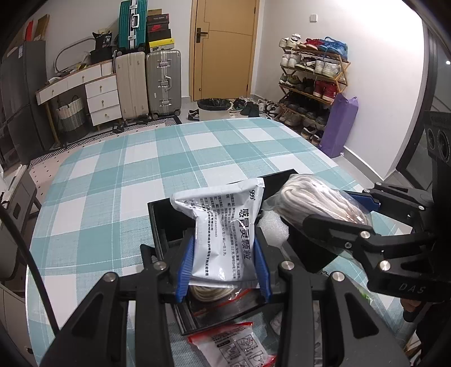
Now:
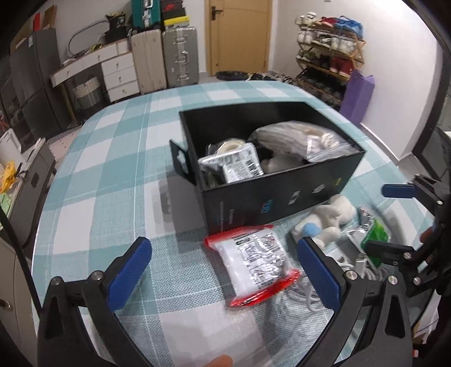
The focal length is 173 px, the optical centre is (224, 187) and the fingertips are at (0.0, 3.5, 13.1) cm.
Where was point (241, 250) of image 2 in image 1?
[221, 351]
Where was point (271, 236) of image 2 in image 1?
[250, 337]
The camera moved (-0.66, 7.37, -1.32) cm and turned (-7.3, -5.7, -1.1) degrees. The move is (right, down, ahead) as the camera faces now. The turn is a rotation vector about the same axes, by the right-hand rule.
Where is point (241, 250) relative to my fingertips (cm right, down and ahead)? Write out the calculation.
Match in image 1: (221, 351)
Lens distortion: too large to triangulate
Depth ≈ 12.5 cm
Right of the camera ≈ 1.2 cm
Down from the camera ≈ 4.7 cm
Offset = (right, down, depth) - fingertips = (1.2, 4.7, 12.5) - (0.0, 3.5, 13.1) = (1.2, 1.2, -0.6) cm
Between the fingers? maybe
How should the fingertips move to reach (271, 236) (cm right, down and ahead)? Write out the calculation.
Match in image 1: (250, 337)
Lens distortion: too large to triangulate
Depth ≈ 13.2 cm
Right of the camera ≈ 3.8 cm
Down from the camera ≈ 3.9 cm
Offset = (right, down, depth) - fingertips = (3.8, 3.9, 13.2) - (0.0, 3.5, 13.1) = (3.8, 0.4, 0.1) cm
Between the fingers? maybe
